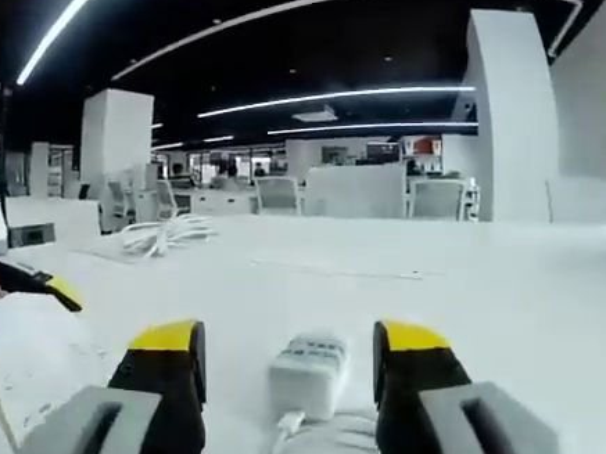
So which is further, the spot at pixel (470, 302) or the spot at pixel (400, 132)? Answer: the spot at pixel (400, 132)
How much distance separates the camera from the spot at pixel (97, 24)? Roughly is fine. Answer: 2.1 m
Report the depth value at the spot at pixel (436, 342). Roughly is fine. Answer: 0.1 m
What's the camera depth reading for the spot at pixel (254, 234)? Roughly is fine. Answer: 0.7 m
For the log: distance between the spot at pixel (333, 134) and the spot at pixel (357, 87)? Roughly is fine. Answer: 0.9 m
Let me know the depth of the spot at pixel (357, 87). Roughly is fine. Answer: 4.1 m
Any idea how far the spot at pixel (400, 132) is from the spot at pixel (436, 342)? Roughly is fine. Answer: 4.9 m
